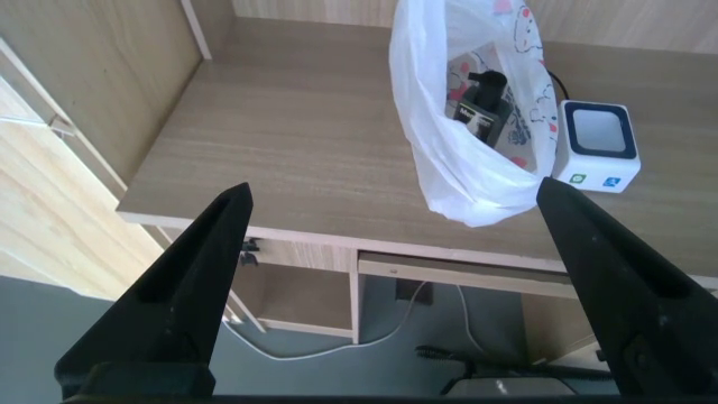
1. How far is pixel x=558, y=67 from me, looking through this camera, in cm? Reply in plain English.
Pixel x=558, y=67 appears at a camera distance of 66 cm.
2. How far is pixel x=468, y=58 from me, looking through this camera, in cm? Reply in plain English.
Pixel x=468, y=58 appears at a camera distance of 58 cm.
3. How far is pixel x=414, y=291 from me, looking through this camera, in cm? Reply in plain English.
Pixel x=414, y=291 appears at a camera distance of 110 cm.
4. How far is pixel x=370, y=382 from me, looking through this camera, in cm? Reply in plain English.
Pixel x=370, y=382 appears at a camera distance of 96 cm.
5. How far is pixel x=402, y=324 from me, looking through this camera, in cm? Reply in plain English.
Pixel x=402, y=324 appears at a camera distance of 104 cm.
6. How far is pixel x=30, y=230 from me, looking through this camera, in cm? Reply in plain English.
Pixel x=30, y=230 appears at a camera distance of 66 cm.
